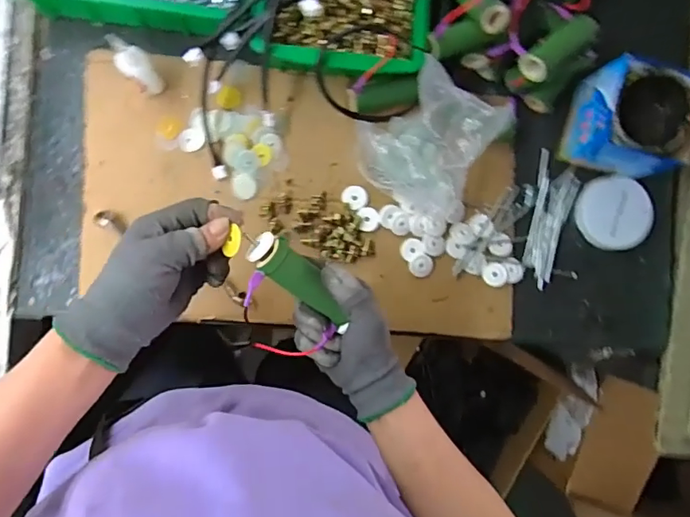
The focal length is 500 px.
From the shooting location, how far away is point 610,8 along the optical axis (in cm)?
70.9

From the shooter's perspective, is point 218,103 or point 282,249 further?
point 218,103

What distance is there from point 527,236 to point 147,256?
0.43 metres

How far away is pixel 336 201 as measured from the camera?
1.888 ft

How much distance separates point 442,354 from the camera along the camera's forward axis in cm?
123.5

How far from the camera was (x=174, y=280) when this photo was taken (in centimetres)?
36.1

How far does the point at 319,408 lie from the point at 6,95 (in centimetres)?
48.3

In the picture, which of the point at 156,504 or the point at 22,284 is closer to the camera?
the point at 156,504

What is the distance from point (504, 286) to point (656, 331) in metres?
0.21

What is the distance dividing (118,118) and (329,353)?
0.35 m

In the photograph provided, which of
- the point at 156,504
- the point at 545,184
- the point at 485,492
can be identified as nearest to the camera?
the point at 156,504

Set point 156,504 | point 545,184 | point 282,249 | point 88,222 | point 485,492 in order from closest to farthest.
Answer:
point 156,504, point 282,249, point 485,492, point 88,222, point 545,184

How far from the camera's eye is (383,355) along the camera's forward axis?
1.362 ft

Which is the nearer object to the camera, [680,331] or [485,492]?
[485,492]

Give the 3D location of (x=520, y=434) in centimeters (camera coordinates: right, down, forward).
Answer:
(40.9, 41.2, 119.1)

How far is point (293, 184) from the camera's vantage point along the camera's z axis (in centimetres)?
57.2

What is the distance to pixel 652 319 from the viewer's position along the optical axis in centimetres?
63.5

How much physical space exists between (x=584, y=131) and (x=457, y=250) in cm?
18.7

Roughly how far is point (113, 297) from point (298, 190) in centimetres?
27.5

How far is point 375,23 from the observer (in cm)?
53.5

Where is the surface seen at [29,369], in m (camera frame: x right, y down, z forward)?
(-0.207, 0.073, 0.326)

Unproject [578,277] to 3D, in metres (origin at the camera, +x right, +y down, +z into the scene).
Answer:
(0.280, 0.022, 0.614)

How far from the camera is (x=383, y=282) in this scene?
0.59 m
